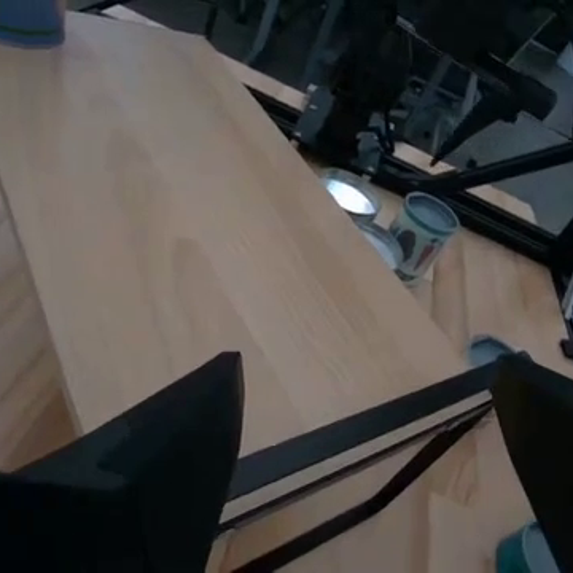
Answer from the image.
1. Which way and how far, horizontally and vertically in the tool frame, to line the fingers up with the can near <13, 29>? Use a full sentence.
In the gripper's own frame, pointing the fingers straight at the can near <13, 29> calls for a shift of 211 millimeters left and 101 millimeters up.
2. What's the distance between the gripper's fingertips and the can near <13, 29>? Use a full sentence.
The gap between the jaw tips and the can near <13, 29> is about 350 millimeters.
